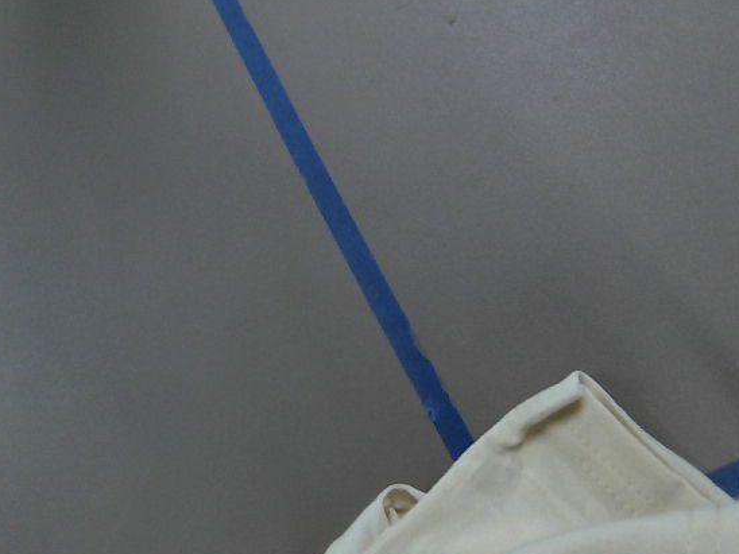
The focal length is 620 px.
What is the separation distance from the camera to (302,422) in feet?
0.77

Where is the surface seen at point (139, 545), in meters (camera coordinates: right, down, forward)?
(-0.091, 0.107, 0.246)

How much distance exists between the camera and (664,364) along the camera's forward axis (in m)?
0.20

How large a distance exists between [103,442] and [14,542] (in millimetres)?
60

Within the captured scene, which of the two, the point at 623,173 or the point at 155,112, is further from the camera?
the point at 155,112

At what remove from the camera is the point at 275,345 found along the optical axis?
24.2 centimetres

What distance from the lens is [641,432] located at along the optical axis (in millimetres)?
198

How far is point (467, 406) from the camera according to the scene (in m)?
0.22

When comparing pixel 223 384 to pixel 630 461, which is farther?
pixel 223 384

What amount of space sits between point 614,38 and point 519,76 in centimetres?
3.4

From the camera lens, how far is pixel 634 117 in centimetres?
21.5

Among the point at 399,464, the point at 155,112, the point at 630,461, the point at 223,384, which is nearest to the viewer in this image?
the point at 630,461

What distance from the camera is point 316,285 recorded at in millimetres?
240

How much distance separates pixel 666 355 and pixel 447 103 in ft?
0.39

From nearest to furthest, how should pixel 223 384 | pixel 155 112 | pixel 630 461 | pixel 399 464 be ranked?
pixel 630 461 → pixel 399 464 → pixel 223 384 → pixel 155 112

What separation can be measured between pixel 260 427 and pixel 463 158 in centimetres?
12.8

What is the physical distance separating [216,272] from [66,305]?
0.07 meters

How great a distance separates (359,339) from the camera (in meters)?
0.23

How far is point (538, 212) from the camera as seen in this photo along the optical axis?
22.0 centimetres

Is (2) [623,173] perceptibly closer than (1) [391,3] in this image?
Yes

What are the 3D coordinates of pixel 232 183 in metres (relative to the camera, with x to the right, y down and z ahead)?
(-0.056, -0.038, 0.257)

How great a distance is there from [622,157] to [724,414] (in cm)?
9.1

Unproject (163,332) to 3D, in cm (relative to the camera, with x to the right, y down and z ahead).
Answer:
(-8.4, 2.3, 25.7)
